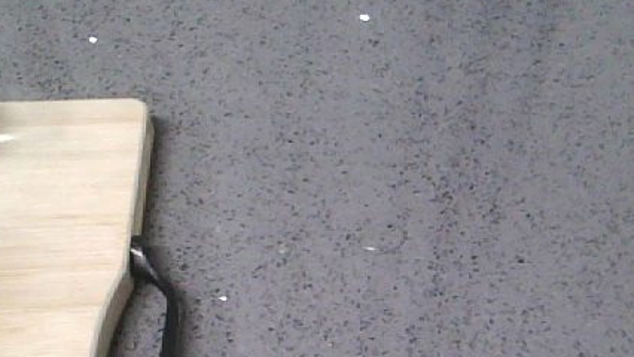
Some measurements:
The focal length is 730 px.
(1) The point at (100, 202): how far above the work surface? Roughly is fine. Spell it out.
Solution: Two centimetres.
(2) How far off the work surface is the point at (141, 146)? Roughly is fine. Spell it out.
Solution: Two centimetres.
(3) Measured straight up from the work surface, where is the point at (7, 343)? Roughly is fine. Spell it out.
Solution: Two centimetres.
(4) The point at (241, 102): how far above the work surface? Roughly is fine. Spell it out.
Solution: Zero centimetres.
